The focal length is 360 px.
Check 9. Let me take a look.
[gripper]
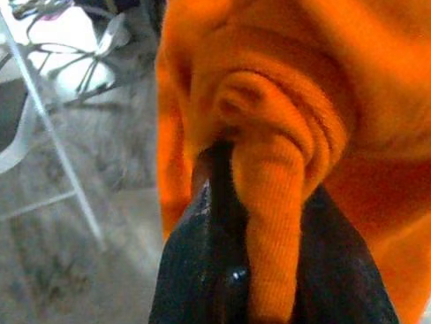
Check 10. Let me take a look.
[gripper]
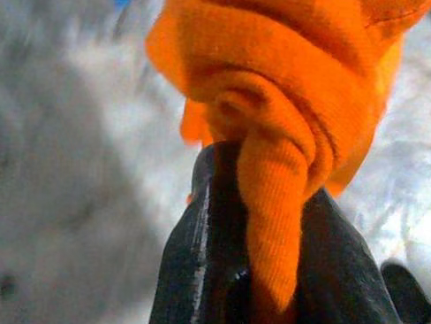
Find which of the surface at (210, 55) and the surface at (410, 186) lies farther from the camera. the surface at (410, 186)
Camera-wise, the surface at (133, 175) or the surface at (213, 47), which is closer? the surface at (213, 47)
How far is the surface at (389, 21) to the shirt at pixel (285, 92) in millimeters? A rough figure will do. about 32mm
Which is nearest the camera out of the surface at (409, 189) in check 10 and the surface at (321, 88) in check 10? the surface at (321, 88) in check 10
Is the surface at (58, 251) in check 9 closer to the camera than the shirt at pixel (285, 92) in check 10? no
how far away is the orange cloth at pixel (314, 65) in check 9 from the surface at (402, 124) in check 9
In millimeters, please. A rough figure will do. about 22mm
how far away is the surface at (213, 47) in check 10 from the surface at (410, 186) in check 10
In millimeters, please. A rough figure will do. about 828mm
